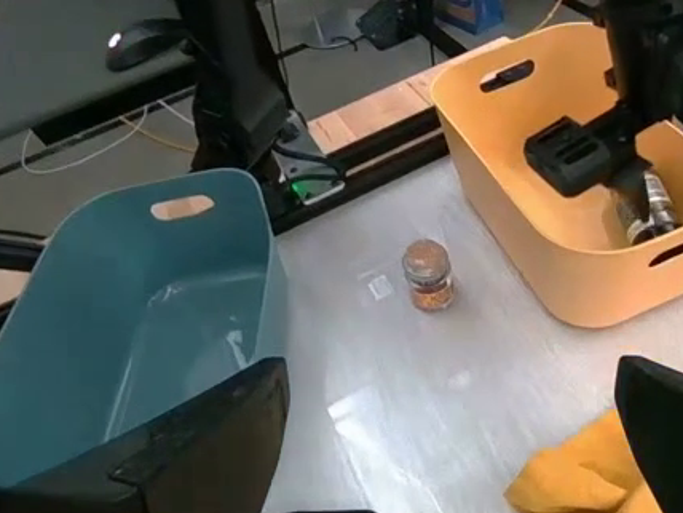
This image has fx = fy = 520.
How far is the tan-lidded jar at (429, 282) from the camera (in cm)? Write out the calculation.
Real size ≈ 6.4 cm
Edge pixels: (422, 241), (434, 310)
Size in pixels = √((434 − 422)² + (310 − 241)²) = 70 px
Depth = focal length × real size / size in pixels = 520 × 6.4 / 70 = 47.5 cm
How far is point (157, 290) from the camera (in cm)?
53.4
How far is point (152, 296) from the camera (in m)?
0.53
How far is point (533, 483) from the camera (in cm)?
32.5
